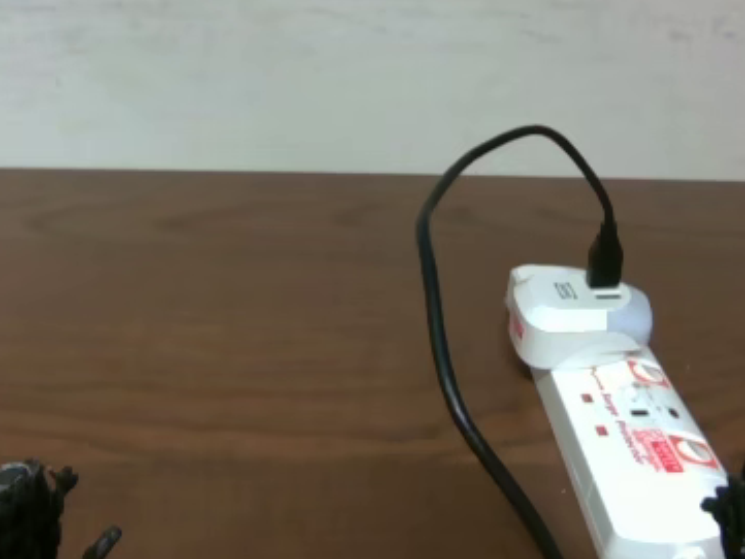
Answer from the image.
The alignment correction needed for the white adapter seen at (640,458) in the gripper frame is 4.4 in to the right and 4.7 in down.
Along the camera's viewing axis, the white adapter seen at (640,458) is 11.3 in out.
